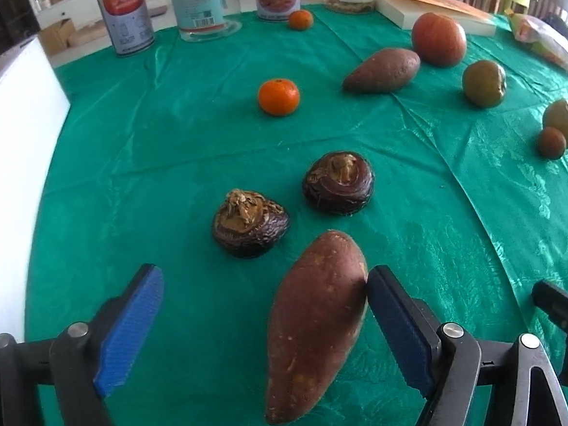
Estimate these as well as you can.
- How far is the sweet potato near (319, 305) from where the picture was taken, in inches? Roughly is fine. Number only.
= 4
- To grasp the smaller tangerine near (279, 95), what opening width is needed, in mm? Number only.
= 32
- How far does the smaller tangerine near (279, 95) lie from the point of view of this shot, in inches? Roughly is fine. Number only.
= 9
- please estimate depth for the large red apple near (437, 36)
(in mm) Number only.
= 250
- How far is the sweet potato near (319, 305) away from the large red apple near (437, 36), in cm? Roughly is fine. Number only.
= 30
